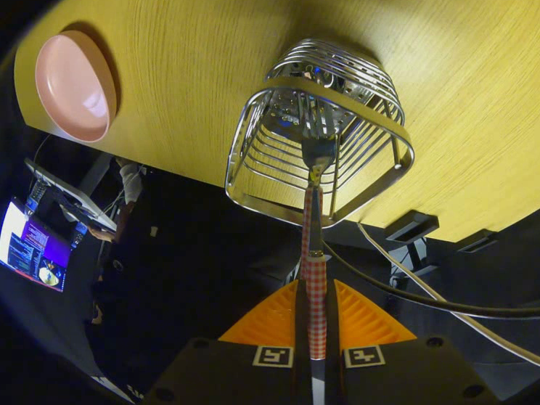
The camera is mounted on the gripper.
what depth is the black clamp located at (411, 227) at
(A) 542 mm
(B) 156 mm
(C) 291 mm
(C)
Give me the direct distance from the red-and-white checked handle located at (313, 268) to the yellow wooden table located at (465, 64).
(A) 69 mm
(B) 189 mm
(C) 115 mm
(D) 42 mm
(B)
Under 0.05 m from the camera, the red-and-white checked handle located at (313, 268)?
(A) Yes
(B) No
(B)
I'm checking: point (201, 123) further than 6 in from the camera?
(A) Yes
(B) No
(A)
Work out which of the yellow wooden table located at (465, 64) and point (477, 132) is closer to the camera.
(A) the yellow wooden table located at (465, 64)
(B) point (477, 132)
(A)
